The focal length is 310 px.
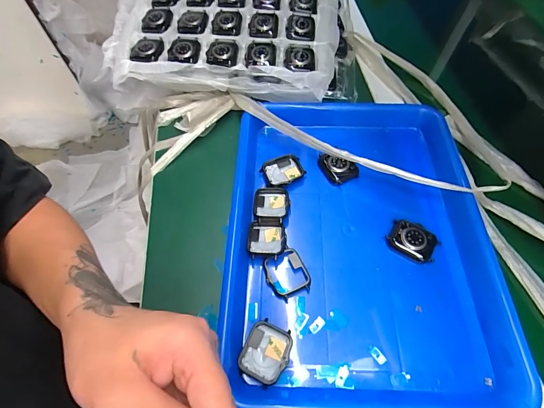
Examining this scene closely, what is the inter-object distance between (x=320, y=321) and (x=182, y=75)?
32.5 centimetres

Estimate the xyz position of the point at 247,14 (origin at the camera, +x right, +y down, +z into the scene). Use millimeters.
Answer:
(-33, -258, 423)

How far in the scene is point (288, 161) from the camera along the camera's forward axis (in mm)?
370

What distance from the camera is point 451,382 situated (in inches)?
10.16

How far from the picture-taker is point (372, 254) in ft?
1.040

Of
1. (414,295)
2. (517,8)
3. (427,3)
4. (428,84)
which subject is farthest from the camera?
(427,3)

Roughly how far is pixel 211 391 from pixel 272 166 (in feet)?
0.847

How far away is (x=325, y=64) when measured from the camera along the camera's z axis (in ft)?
1.254

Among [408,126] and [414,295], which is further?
[408,126]

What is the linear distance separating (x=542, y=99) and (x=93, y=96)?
1.517 metres

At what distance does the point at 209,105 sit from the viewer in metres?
0.402

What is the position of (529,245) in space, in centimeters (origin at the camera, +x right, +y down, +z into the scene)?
(27.6, 4.4, 33.3)

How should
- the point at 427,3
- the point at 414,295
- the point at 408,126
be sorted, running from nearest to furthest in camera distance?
1. the point at 414,295
2. the point at 408,126
3. the point at 427,3

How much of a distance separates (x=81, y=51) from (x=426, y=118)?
131.2cm

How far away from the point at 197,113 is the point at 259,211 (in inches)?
6.19

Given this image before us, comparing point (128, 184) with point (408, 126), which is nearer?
point (408, 126)

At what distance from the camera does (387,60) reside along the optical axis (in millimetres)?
460

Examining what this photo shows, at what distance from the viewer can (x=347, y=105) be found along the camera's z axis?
1.283 ft

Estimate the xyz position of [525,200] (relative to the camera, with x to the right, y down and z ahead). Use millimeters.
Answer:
(296, -4, 364)

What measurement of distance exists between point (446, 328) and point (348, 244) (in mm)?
115

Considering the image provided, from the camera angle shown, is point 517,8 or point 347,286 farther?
point 517,8

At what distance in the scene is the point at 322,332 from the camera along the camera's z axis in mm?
281

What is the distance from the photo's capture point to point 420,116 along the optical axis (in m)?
0.387
